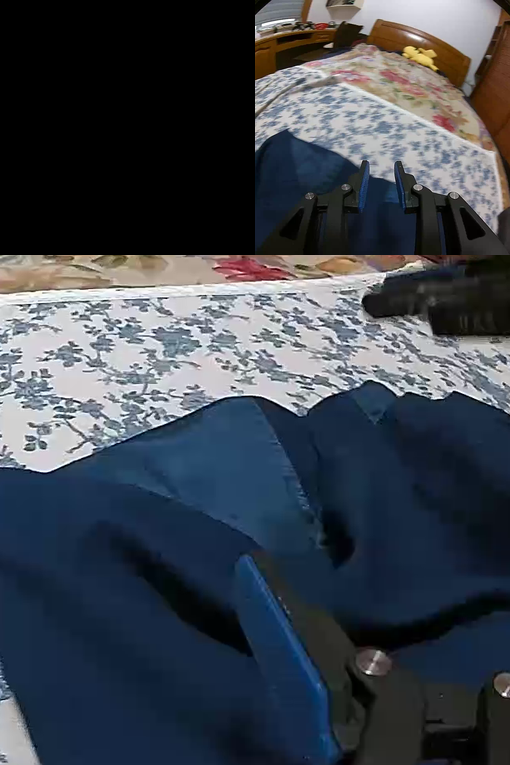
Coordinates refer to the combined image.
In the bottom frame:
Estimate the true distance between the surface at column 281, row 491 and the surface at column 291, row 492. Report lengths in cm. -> Around 0.6 centimetres.
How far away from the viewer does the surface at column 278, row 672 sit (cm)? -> Around 9.6 centimetres.
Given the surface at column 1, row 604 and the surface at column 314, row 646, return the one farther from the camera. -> The surface at column 1, row 604.
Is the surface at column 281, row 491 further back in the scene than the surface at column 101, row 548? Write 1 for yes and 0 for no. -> 1
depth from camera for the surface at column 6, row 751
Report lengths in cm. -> Around 16.8 centimetres.
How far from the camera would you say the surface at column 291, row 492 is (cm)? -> Around 31.2 centimetres.
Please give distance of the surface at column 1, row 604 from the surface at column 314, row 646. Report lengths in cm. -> Around 16.2 centimetres.
